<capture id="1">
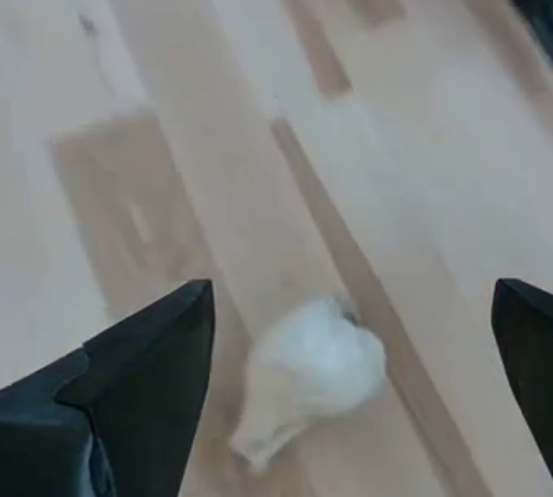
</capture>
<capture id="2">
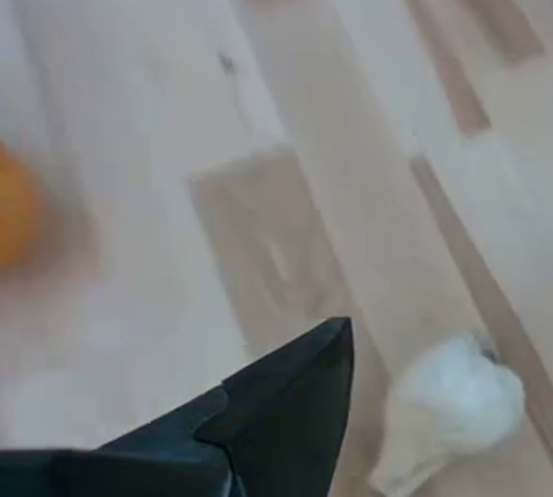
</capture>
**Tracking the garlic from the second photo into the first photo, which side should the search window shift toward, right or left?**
left

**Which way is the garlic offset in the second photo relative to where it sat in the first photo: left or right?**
right

